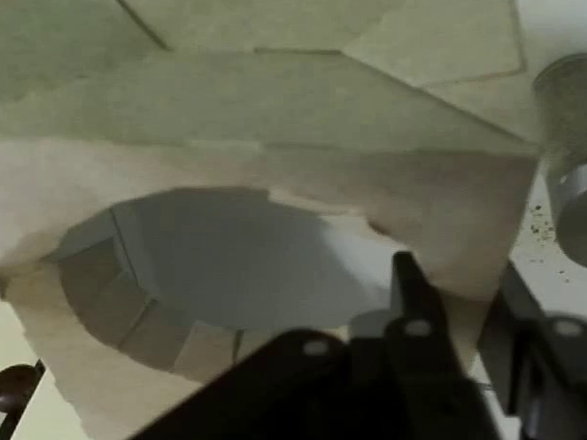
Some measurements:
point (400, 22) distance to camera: 141 mm
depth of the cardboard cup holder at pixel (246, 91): 131 mm
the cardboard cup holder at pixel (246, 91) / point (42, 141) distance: 37 mm
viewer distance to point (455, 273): 142 mm
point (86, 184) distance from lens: 133 mm
